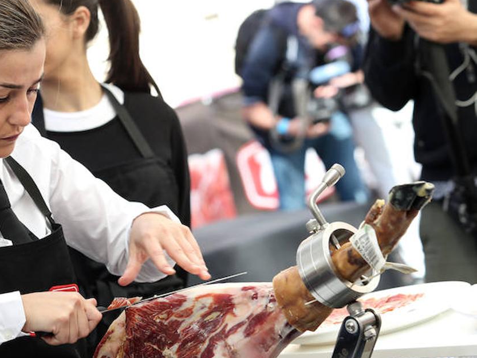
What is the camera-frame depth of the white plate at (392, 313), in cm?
255.9
